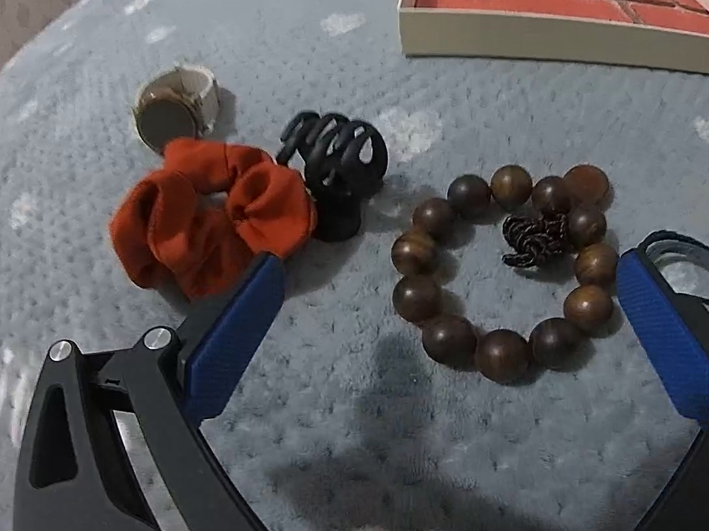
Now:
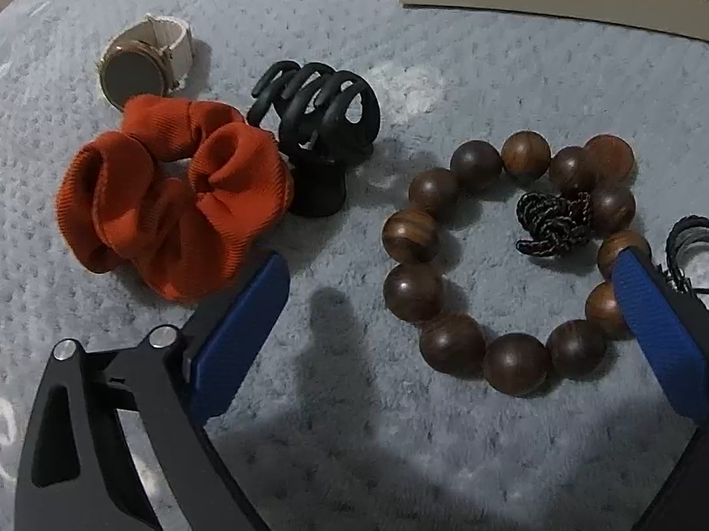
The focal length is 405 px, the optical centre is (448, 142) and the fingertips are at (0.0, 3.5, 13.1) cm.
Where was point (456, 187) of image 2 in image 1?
[452, 213]
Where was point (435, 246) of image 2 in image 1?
[435, 260]
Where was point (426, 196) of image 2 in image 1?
[427, 221]
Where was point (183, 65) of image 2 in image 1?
[211, 111]
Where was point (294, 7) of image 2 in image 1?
[307, 58]
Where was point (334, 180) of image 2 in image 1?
[351, 209]
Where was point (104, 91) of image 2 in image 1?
[139, 133]
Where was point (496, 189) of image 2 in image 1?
[487, 214]
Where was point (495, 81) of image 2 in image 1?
[487, 122]
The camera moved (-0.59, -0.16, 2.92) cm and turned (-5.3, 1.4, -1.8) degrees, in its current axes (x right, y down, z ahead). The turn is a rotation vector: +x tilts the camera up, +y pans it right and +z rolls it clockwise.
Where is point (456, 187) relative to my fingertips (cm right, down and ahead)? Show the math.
Match in image 1: (452, 213)
Lens distortion: small
With the camera's turn undone = (452, 213) rotated by (5.3, -1.4, 1.8) degrees = (440, 175)
Shift in x = 440 − 456 = -16 px
Pixels from centre = 440 − 448 = -8 px
Depth = (focal length × move right − pixels from centre × move ahead) / shift = (405 × (-0.59) − (-8) × 2.92) / (-16) = (-238.95 − (-23.36)) / (-16) = -215.59 / (-16) = 13.5 cm
Right of the camera = (x − centre x) × depth / focal length = (456 − 448) × 13.5 / 405 = 0.3 cm
Down from the camera = (y − centre y) × depth / focal length = (187 − 142) × 13.5 / 405 = 1.5 cm
From the fingertips = (right, down, depth) − fingertips = (0.3, 1.5, 13.5) − (0.0, 3.5, 13.1) = (0.3, -2.0, 0.4) cm
Would the fingertips close on that exact spot? maybe
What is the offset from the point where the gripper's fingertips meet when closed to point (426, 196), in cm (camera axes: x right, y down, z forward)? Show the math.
Match in image 1: (427, 221)
Lens distortion: small
With the camera's turn undone = (427, 221) rotated by (5.3, -1.4, 1.8) degrees = (416, 182)
Shift in y = 182 − 196 = -14 px
Pixels from centre = 182 − 142 = 40 px
Depth = (focal length × move down − pixels from centre × move ahead) / shift = (405 × (-0.16) − 40 × 2.92) / (-14) = (-64.8 − 116.8) / (-14) = -181.6 / (-14) = 13.0 cm
Right of the camera = (x − centre x) × depth / focal length = (426 − 448) × 13.0 / 405 = -0.7 cm
Down from the camera = (y − centre y) × depth / focal length = (196 − 142) × 13.0 / 405 = 1.7 cm
From the fingertips = (right, down, depth) − fingertips = (-0.7, 1.7, 13.0) − (0.0, 3.5, 13.1) = (-0.7, -1.8, -0.1) cm
Would the fingertips close on that exact spot? maybe
